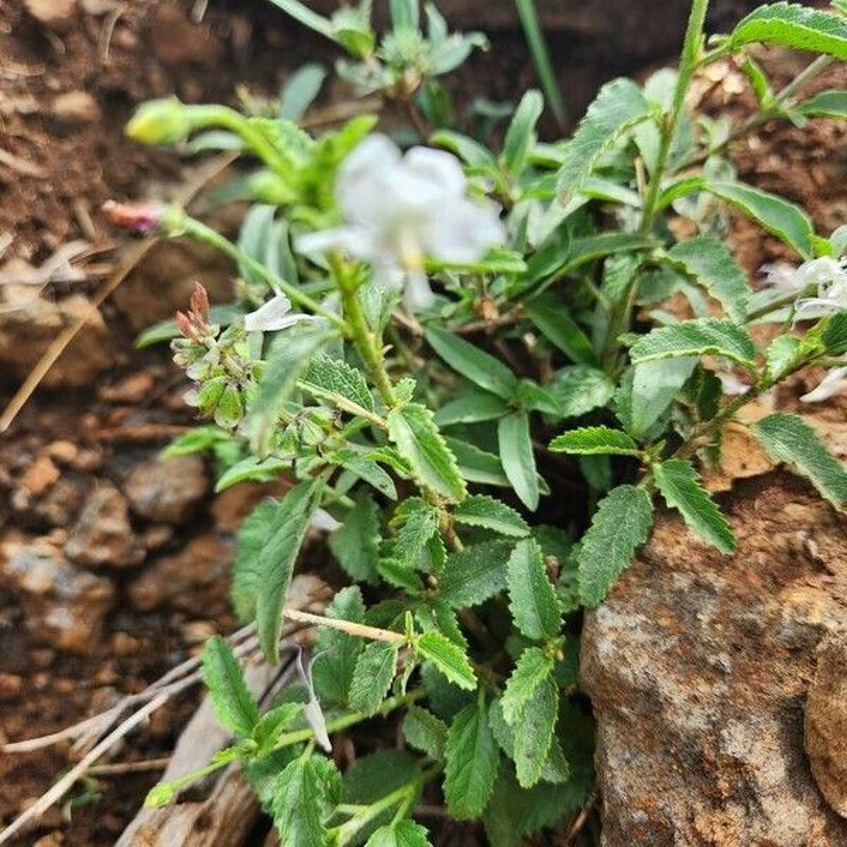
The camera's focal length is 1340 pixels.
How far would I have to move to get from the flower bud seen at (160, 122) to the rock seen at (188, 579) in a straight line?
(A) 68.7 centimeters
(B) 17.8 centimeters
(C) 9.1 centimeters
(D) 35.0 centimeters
B
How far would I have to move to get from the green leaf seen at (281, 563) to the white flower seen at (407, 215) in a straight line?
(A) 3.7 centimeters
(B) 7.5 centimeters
B
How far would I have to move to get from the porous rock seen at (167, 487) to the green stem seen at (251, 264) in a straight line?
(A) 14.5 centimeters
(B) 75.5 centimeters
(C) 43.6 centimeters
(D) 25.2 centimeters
A
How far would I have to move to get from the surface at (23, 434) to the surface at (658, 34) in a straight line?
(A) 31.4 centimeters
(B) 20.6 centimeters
B
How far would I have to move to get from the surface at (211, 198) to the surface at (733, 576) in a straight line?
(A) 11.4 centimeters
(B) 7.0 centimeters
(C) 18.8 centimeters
C
